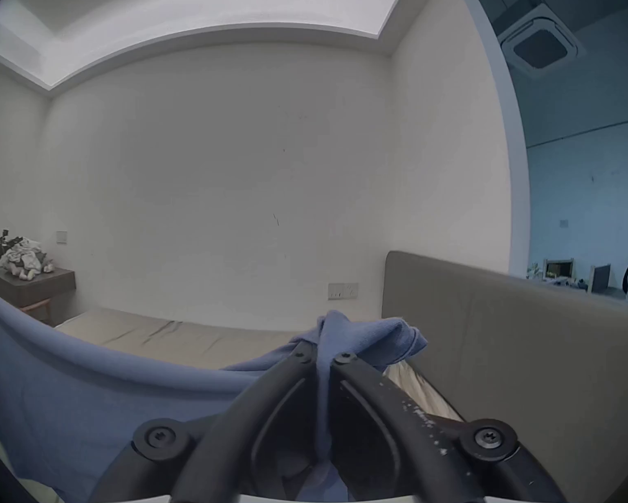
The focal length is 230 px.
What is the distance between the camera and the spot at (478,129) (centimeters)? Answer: ~59.5 cm
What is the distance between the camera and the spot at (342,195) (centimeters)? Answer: ~127.7 cm
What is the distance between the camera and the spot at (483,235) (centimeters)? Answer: ~62.8 cm
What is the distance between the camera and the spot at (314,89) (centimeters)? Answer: ~119.5 cm
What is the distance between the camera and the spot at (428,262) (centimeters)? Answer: ~85.7 cm
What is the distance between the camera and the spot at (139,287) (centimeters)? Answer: ~121.2 cm
